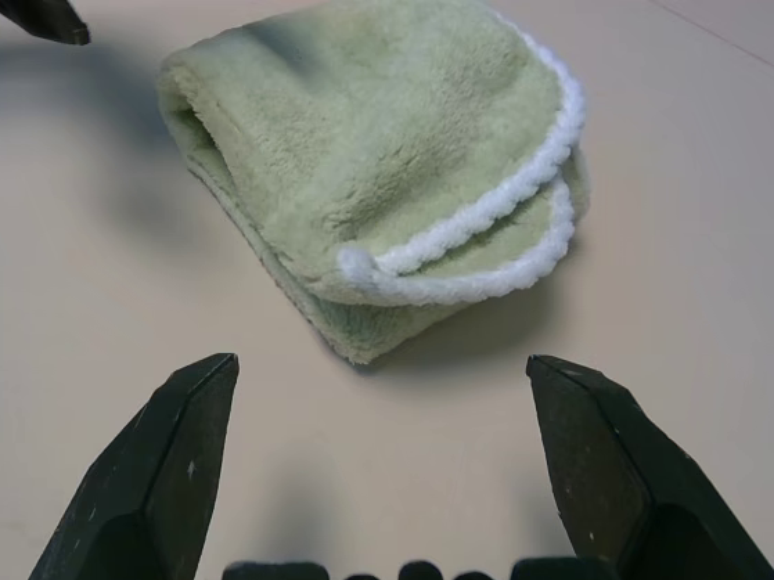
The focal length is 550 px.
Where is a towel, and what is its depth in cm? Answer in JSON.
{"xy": [384, 144], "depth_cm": 17.8}
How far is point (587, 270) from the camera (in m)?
0.222
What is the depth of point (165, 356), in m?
0.183
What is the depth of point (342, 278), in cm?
15.5
